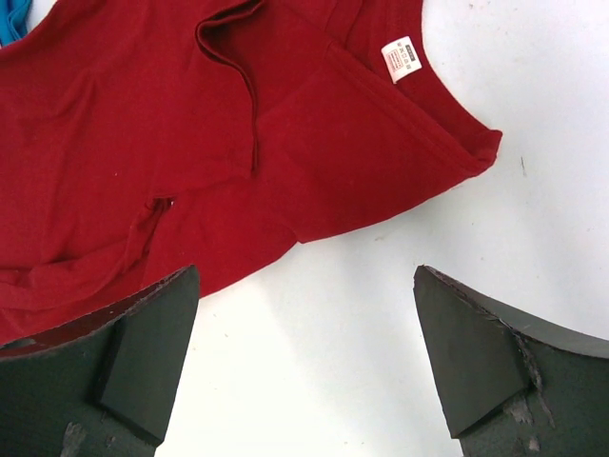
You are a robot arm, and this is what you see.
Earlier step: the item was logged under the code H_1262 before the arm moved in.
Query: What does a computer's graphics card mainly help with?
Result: It mainly helps produce the images shown on the screen.
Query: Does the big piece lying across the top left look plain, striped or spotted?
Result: Plain
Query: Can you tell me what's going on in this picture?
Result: A rumpled red cloth with a small white tag lies on a white surface, with two dark gripper fingers reaching in from the bottom and a bit of blue at the top left corner.
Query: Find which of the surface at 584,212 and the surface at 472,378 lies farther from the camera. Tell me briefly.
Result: Looks like the surface at 584,212.
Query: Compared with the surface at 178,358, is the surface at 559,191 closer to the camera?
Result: no
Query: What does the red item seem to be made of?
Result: It seems to be made of soft fabric.
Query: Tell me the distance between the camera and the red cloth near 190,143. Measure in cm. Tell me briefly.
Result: Around 32.9 centimetres.
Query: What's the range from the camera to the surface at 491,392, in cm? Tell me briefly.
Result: Close to 8.6 centimetres.
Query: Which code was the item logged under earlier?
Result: It was logged under the code H_1262.
